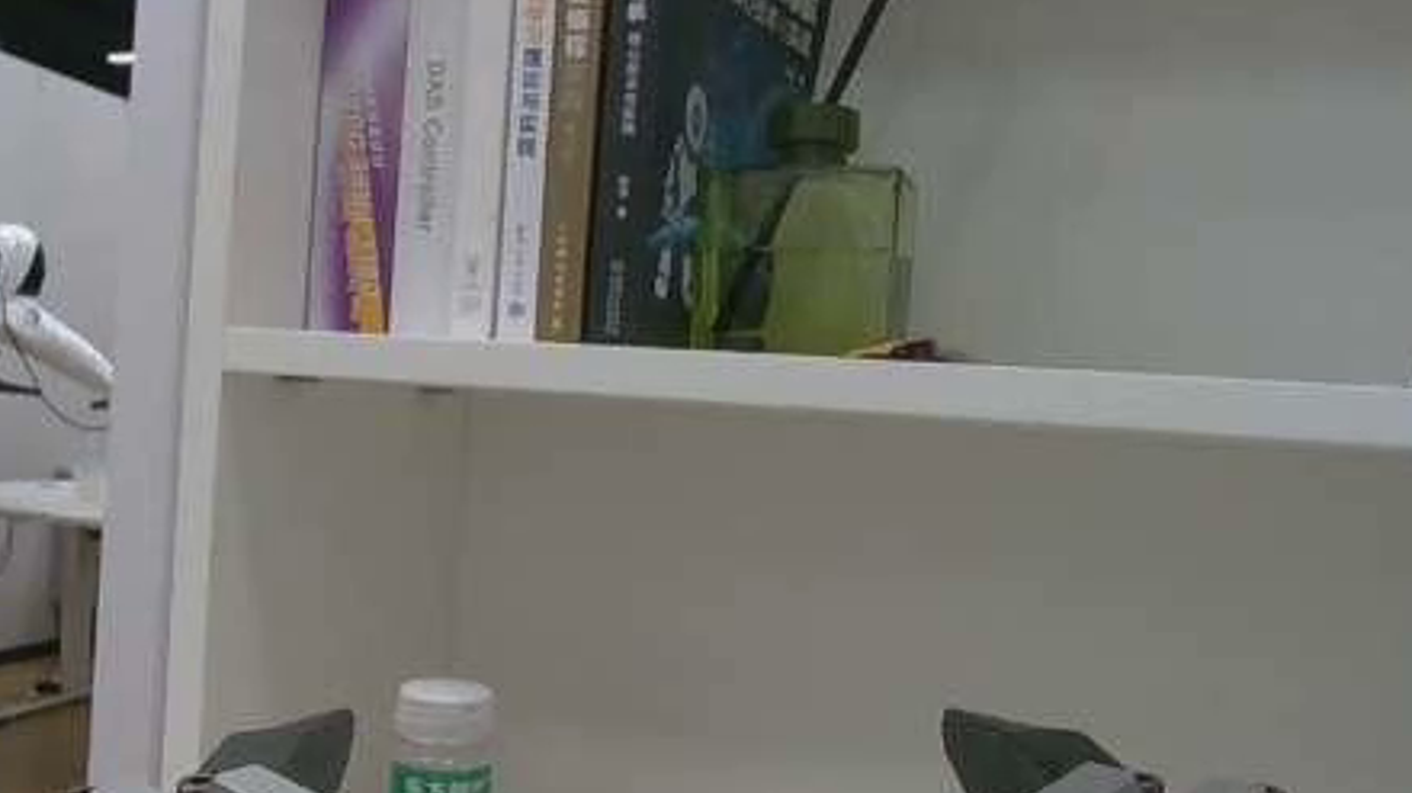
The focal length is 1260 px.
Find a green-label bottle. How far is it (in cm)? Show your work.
Location: (444, 759)
Opposite edges: (396, 759), (492, 759)
Apparent size = 492 - 396 = 96 px
Real size: about 3.9 cm
Distance = focal length * real size / apparent size = 1260 * 3.9 / 96 = 51.2 cm
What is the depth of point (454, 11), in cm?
54.6
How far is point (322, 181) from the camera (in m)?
0.569
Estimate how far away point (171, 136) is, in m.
0.814
